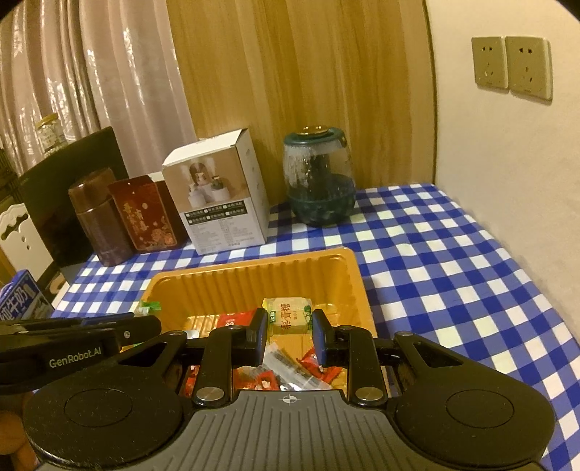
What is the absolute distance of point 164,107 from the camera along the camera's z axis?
1.163m

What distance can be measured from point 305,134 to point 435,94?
0.319m

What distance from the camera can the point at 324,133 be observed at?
0.412m

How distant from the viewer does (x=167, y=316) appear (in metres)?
0.333

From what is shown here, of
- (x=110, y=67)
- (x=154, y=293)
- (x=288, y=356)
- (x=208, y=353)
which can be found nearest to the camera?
(x=208, y=353)

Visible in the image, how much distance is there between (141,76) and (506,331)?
5.376 ft

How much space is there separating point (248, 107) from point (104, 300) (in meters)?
0.453

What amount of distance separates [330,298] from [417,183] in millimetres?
401

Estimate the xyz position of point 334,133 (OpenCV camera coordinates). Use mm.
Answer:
(74, -192, 412)

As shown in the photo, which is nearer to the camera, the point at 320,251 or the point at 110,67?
the point at 320,251

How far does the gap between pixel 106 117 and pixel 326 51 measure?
134.2cm

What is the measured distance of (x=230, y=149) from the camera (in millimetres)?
372

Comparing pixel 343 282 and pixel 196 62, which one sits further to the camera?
pixel 196 62

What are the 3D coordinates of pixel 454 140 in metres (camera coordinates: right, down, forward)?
(0.332, -0.222, 0.439)

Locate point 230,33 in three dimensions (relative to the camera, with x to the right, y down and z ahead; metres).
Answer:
(-0.107, -0.399, 0.372)

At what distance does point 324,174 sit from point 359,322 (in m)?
0.263

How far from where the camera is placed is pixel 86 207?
432mm

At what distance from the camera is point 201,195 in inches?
16.39

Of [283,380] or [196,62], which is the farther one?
[196,62]

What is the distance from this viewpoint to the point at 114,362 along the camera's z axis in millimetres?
62

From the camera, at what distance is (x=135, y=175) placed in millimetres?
1351

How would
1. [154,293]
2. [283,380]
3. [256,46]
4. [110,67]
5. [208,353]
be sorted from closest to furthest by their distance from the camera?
[208,353], [283,380], [154,293], [256,46], [110,67]

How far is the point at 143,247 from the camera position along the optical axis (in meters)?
0.510
